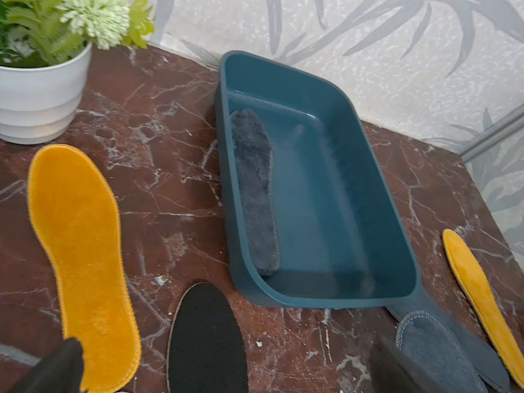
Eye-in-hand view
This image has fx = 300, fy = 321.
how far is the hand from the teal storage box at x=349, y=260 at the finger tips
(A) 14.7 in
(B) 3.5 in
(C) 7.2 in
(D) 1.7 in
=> A
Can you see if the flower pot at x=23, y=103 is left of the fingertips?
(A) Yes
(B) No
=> A
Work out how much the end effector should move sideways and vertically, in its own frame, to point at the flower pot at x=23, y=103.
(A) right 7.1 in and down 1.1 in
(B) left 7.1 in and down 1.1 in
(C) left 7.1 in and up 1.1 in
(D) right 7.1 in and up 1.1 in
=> C
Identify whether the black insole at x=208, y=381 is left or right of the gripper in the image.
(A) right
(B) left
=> B
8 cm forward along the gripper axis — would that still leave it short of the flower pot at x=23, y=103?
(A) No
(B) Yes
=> B
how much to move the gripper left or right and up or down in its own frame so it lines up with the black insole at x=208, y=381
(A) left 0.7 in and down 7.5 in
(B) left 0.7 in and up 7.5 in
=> A
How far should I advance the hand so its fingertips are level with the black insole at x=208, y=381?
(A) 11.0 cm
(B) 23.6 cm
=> A
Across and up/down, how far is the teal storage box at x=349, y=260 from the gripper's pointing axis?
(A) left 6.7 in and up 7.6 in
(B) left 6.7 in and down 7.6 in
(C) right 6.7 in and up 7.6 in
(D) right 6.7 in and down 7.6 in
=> D
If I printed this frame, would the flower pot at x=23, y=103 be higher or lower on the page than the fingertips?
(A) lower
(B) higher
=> B
